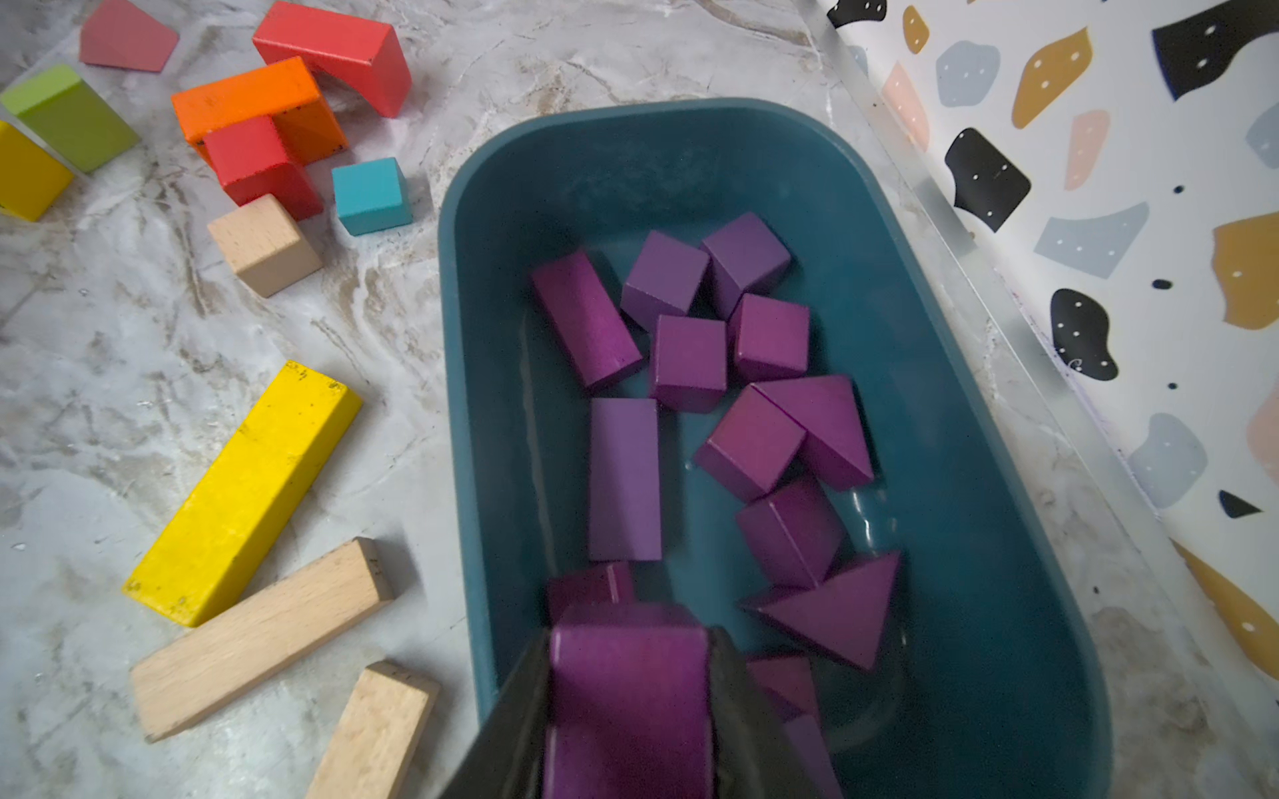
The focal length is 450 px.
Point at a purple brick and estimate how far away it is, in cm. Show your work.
Pixel: (588, 323)
Edge pixels: (555, 261), (617, 380)
Size in the image = √((617 − 555)² + (380 − 261)²) = 134 px
True size ≈ 6.0 cm
Depth = focal length × true size / size in the image = 450 × 6.0 / 134 = 20.1 cm
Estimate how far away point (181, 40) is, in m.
0.25
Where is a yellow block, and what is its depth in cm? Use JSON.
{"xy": [188, 580], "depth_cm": 15.4}
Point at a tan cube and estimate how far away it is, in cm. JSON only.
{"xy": [268, 254], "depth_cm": 19.2}
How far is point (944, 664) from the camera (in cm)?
15.7
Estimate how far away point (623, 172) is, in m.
0.20
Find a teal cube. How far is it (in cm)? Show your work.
Pixel: (370, 190)
Edge pixels: (335, 204), (406, 189)
Size in the image = √((406 − 335)² + (204 − 189)²) = 73 px
True size ≈ 3.3 cm
Depth = focal length × true size / size in the image = 450 × 3.3 / 73 = 20.3 cm
